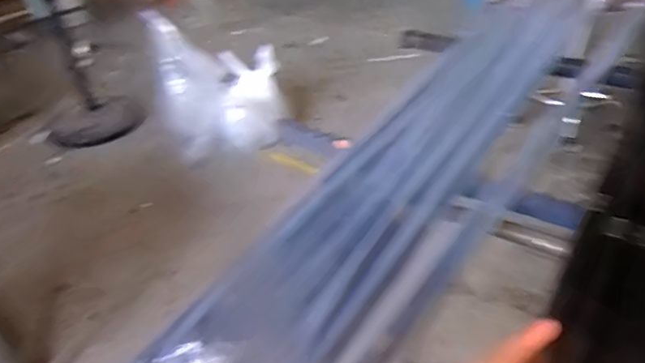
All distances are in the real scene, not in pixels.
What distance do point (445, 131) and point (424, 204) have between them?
0.572 feet

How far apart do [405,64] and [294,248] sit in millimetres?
1369

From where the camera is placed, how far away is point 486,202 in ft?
1.95

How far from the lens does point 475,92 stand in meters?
0.80

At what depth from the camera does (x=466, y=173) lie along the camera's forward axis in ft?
2.09

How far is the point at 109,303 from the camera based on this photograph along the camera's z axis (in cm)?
116.5

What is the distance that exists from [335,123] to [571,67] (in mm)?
1046

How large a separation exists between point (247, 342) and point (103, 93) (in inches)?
72.53

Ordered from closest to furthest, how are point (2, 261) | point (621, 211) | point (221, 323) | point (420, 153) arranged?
point (221, 323) < point (621, 211) < point (420, 153) < point (2, 261)

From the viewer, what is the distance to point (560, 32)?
1030 millimetres

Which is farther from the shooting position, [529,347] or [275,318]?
[275,318]

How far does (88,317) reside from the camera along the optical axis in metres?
1.14

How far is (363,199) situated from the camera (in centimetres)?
60.6

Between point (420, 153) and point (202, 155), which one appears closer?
point (420, 153)

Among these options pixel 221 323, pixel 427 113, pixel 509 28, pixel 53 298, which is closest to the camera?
pixel 221 323

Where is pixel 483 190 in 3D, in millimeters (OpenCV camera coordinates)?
(205, 12, 610)

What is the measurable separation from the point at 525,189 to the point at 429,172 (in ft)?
0.40

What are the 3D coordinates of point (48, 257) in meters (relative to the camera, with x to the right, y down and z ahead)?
(-0.811, 0.224, 1.421)

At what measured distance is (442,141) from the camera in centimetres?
69.7

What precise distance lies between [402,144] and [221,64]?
997mm

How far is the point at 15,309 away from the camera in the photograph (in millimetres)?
1154

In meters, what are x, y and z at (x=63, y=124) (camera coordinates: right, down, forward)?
(-0.931, -0.206, 1.722)

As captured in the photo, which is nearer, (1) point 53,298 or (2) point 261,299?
(2) point 261,299
